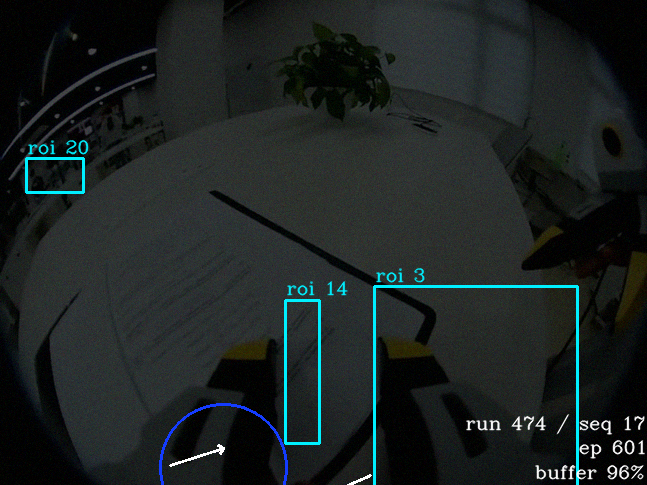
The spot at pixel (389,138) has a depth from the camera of 503 mm.
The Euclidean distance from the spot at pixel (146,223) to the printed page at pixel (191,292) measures 189 mm.
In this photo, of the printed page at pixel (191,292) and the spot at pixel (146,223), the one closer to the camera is the printed page at pixel (191,292).
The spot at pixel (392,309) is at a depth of 138 mm.
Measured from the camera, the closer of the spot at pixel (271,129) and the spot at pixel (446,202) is the spot at pixel (446,202).
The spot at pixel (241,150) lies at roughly 426 mm from the camera.
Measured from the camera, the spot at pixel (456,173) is 356 mm away.
